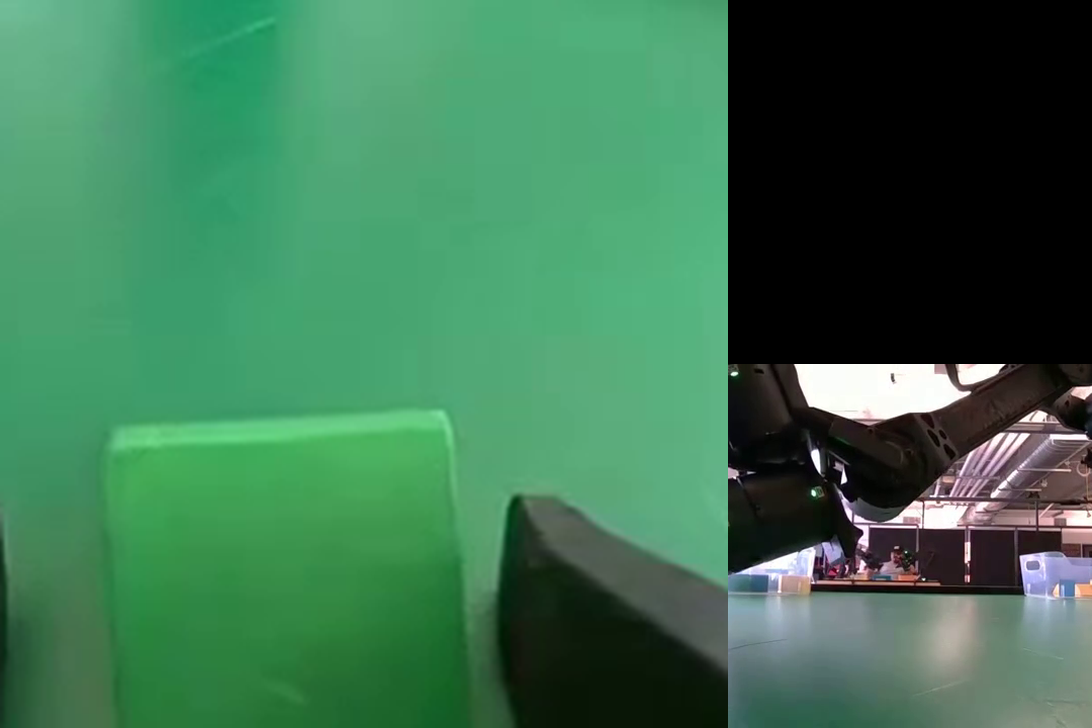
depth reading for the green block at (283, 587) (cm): 10.1
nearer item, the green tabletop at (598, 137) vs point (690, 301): point (690, 301)
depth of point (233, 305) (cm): 13.7
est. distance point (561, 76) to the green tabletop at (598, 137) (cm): 1.7
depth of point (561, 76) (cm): 17.8
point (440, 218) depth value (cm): 15.1
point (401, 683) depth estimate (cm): 10.1
